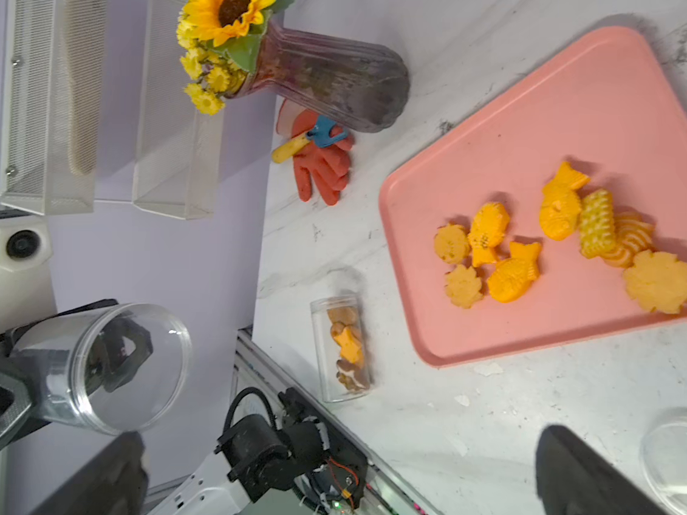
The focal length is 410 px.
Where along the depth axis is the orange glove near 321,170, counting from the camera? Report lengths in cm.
61.3 cm
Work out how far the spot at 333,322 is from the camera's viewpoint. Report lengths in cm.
58.5 cm
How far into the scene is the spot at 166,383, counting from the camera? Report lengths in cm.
24.5 cm
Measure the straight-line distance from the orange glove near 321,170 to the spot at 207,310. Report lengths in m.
0.394 m
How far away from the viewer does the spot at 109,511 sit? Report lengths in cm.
8.6 cm
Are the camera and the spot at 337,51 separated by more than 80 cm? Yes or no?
no
